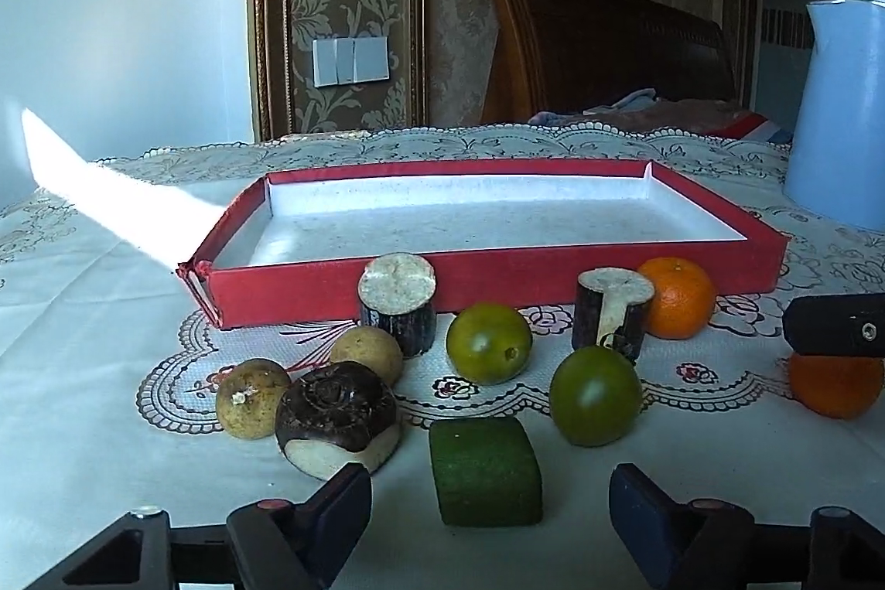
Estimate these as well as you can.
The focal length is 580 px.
**Tap the blue kettle at <864, 151> on its side farthest from the orange at <683, 305>. Does it scoot left or right as the camera sees it? Return JSON.**
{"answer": "left"}

**To close the gap between the green fruit at <593, 392> and the blue kettle at <864, 151> by moving only the blue kettle at <864, 151>, which way should the arm slide it in the image, right or left? Return JSON.**
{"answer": "left"}

**Which direction, left or right from the camera's perspective, does the orange at <683, 305> travel if someone pushes it directly away from the green block at <486, 468>? Return JSON.**
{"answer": "right"}

**To drag a selection box from the center of the blue kettle at <864, 151> to the center of the green block at <486, 468> in top-origin pixel coordinates, would the y displacement be negative or positive? Return JSON.**
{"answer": "positive"}

**In a depth image where larger numbers mean farther from the camera, which would have the larger value, the green block at <486, 468> or the orange at <683, 305>? Return JSON.**
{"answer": "the orange"}

